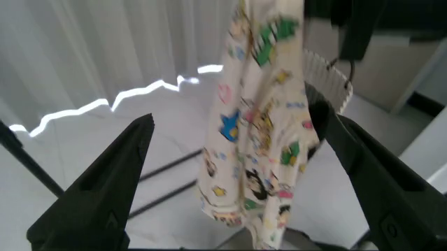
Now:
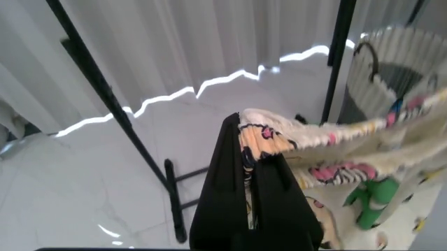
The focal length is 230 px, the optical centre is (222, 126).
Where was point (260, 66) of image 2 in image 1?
[179, 77]
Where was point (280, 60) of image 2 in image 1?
[199, 71]
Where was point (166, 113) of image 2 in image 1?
[74, 129]
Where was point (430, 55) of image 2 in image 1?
[314, 70]
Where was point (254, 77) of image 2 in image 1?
[174, 88]
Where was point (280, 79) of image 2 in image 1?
[200, 90]
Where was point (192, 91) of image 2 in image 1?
[106, 103]
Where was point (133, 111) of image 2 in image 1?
[29, 129]
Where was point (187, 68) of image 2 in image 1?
[99, 79]
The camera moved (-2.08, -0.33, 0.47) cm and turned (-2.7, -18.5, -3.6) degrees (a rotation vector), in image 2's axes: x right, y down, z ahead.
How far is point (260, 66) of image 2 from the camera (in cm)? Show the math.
In image 1: (179, 77)
Lens distortion: small
With the camera's turn undone = (179, 77) rotated by (2.7, 18.5, 3.6) degrees = (257, 65)
Parallax in x = 257 - 260 = -3 px, too small to triangulate
Depth by eye ≈ 159.6 cm
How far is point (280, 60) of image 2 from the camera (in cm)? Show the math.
In image 1: (199, 71)
Lens distortion: small
With the camera's turn undone = (199, 71) rotated by (2.7, 18.5, 3.6) degrees = (278, 59)
Parallax in x = 278 - 280 = -2 px, too small to triangulate
Depth by eye ≈ 162.6 cm
